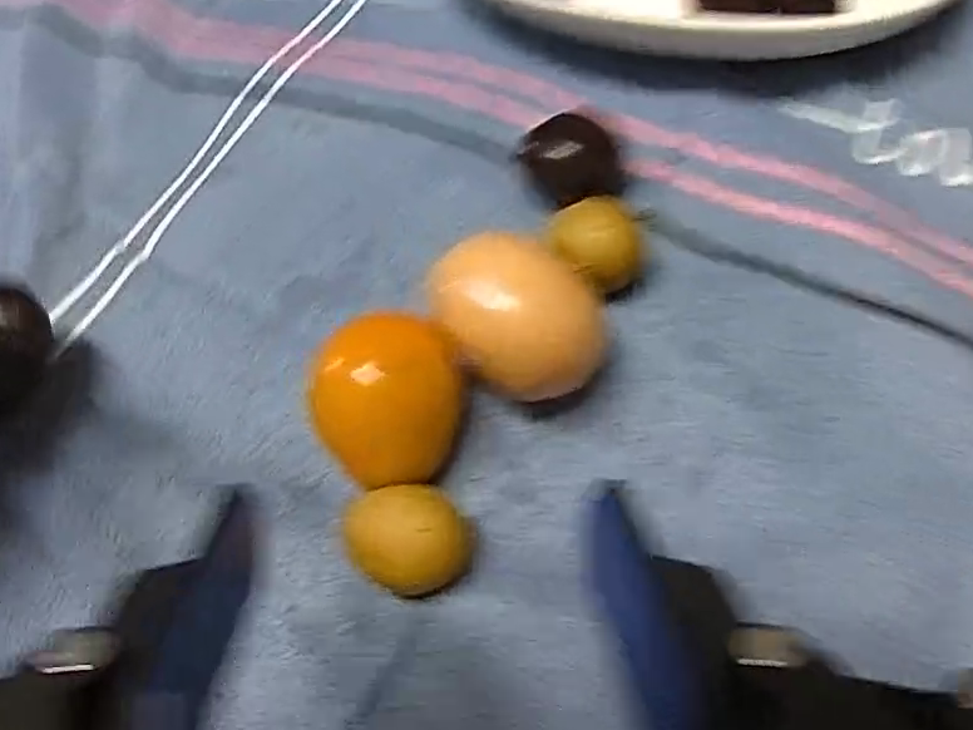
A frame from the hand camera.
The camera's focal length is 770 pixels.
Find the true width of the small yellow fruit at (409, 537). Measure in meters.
Around 0.028m.
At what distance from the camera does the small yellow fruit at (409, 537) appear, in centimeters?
Around 16.1cm.
